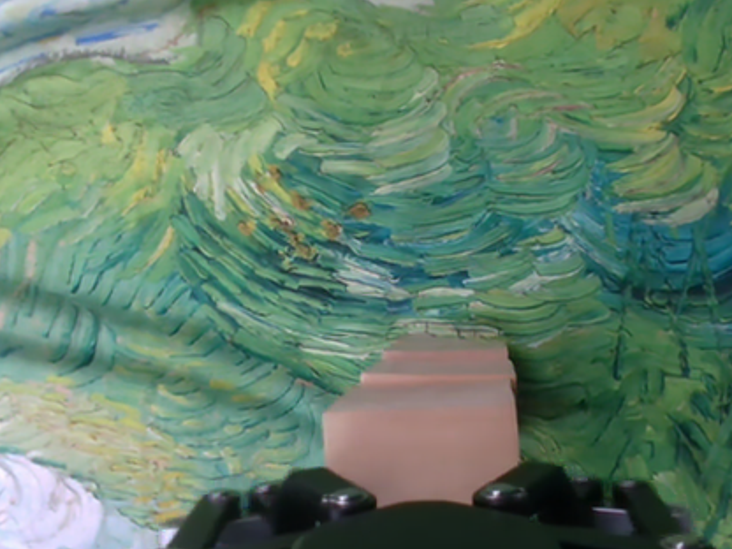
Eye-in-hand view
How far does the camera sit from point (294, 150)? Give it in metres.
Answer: 0.483
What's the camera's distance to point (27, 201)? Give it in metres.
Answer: 0.507
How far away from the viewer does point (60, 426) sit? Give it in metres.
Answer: 0.501
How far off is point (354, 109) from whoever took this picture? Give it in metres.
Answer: 0.478
